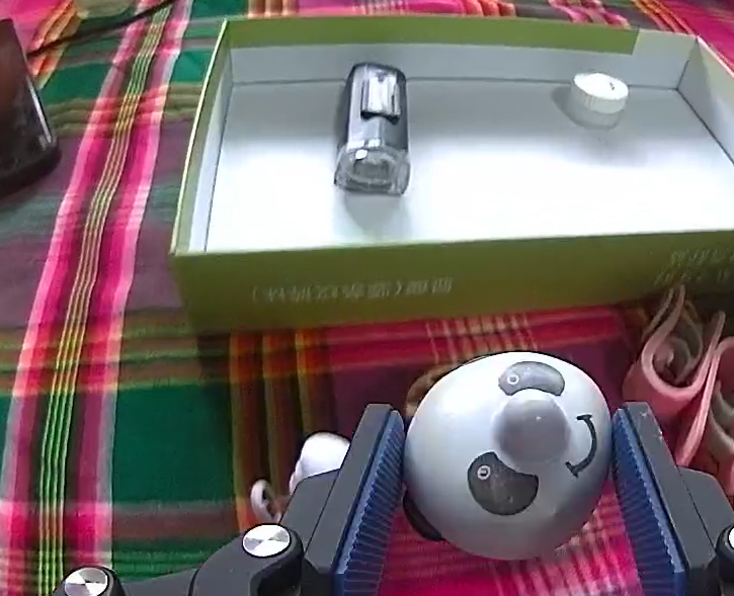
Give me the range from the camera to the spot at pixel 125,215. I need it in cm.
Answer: Roughly 22.5 cm from the viewpoint.
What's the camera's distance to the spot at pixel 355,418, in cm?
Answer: I'd say 17.6 cm.
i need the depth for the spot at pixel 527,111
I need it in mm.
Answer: 272 mm or so.
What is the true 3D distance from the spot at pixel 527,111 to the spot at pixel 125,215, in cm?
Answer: Roughly 18.2 cm.
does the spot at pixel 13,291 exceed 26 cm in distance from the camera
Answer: no
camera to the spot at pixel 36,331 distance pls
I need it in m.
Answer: Roughly 0.193 m.
